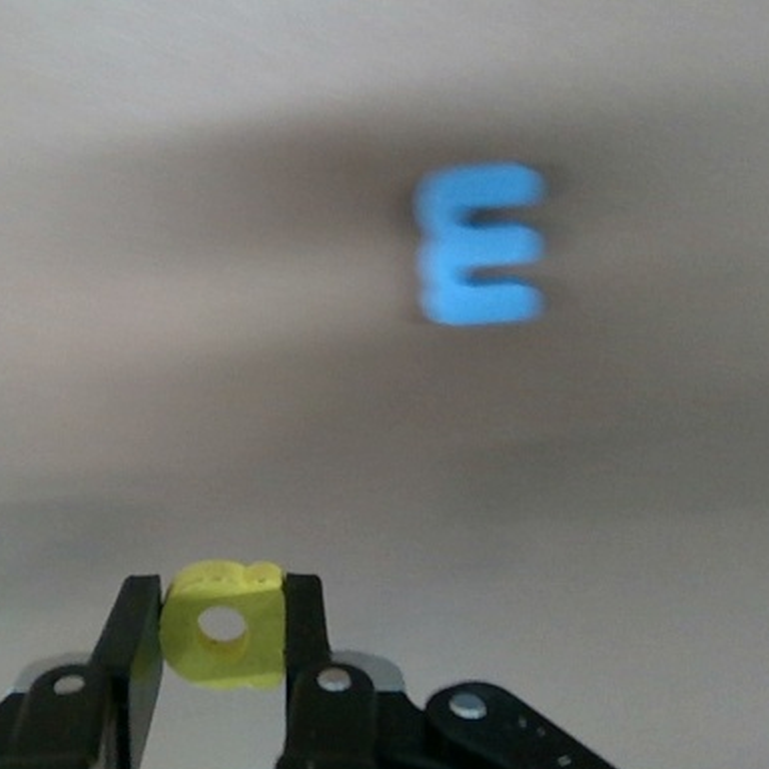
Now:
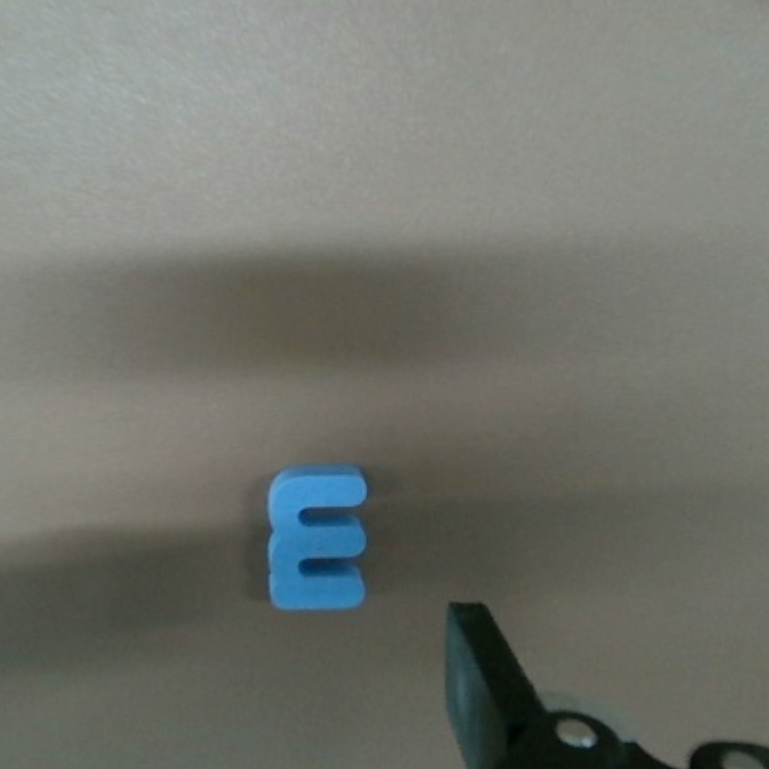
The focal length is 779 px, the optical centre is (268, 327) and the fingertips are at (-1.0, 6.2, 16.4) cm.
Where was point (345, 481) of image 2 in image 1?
[511, 174]
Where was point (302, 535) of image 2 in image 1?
[461, 238]
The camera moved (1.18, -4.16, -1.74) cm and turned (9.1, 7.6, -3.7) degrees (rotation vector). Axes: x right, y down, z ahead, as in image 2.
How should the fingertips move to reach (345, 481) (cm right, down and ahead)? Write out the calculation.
In image 1: (511, 174)
Lens distortion: small
Without the rotation = (511, 174) rotated by (-9.1, -7.6, 3.7) degrees = (403, 314)
Shift in y = 314 - 481 = -167 px
Pixels from centre = 314 - 327 = -13 px
Depth = (focal length · move down - pixels from centre · move ahead) / shift = (779 · (-4.16) - (-13) · (-1.74)) / (-167) = (-3240.64 - 22.62) / (-167) = -3263.26 / (-167) = 19.5 cm
Right of the camera = (x - centre x) · depth / focal length = (345 - 268) · 19.5 / 779 = 1.9 cm
Down from the camera = (y - centre y) · depth / focal length = (481 - 327) · 19.5 / 779 = 3.9 cm
From the fingertips = (right, down, depth) - fingertips = (1.9, 3.9, 19.5) - (-1.0, 6.2, 16.4) = (2.9, -2.3, 3.1) cm
Is that point where the fingertips would close? no
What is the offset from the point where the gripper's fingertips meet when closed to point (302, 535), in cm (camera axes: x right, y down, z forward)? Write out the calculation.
In image 1: (461, 238)
Lens distortion: small
Without the rotation = (461, 238) rotated by (-9.1, -7.6, 3.7) degrees = (355, 372)
Shift in y = 372 - 535 = -163 px
Pixels from centre = 372 - 327 = 45 px
Depth = (focal length · move down - pixels from centre · move ahead) / shift = (779 · (-4.16) - 45 · (-1.74)) / (-163) = (-3240.64 - (-78.3)) / (-163) = -3162.34 / (-163) = 19.4 cm
Right of the camera = (x - centre x) · depth / focal length = (302 - 268) · 19.4 / 779 = 0.8 cm
Down from the camera = (y - centre y) · depth / focal length = (535 - 327) · 19.4 / 779 = 5.2 cm
From the fingertips = (right, down, depth) - fingertips = (0.8, 5.2, 19.4) - (-1.0, 6.2, 16.4) = (1.8, -1.0, 3.0) cm
Is that point where the fingertips would close? no
